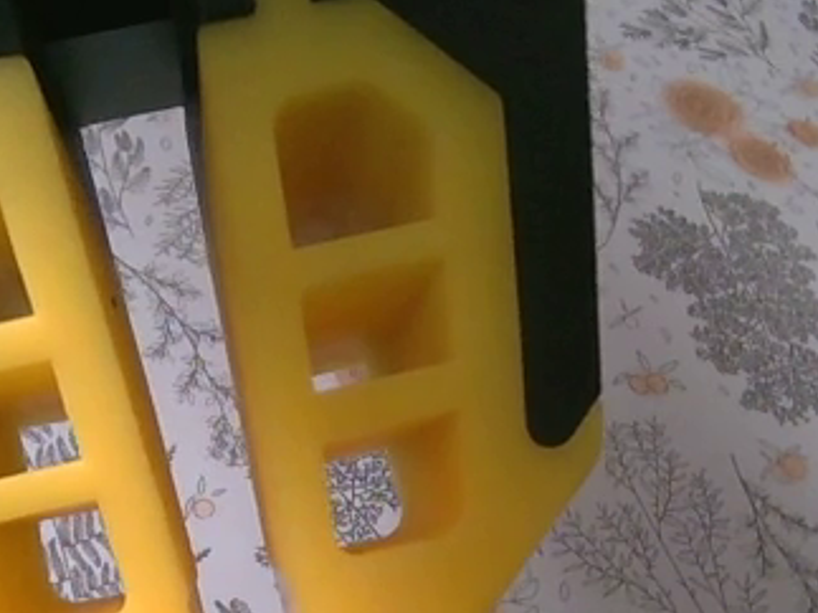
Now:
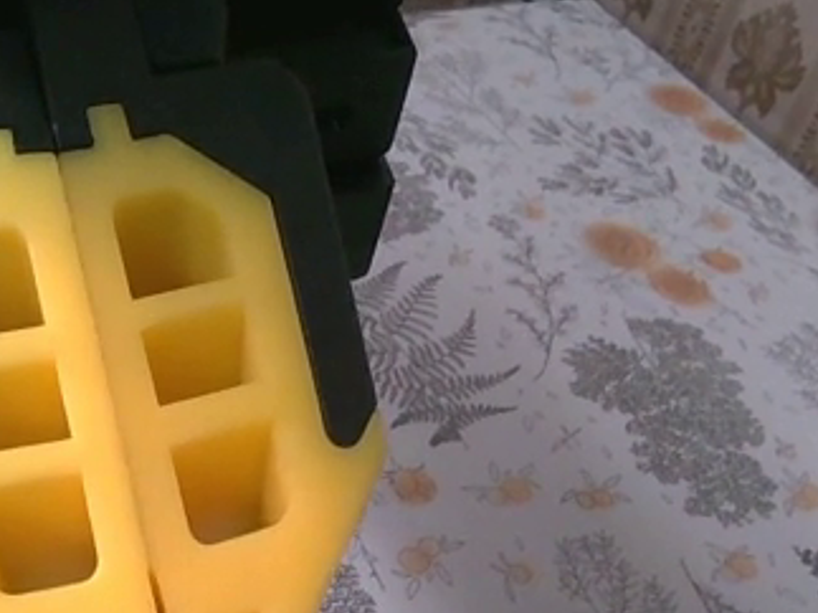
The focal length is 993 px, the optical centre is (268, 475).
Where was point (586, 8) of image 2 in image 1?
out of view
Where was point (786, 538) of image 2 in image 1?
out of view
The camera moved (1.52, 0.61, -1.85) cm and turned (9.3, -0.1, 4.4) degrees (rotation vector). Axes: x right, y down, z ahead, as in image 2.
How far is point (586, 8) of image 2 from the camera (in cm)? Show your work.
Same point in image 1: out of view, so can't triangulate
Estimated depth ~ 73.6 cm
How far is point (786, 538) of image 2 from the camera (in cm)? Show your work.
Same point in image 1: out of view, so can't triangulate
Estimated depth ~ 41.5 cm
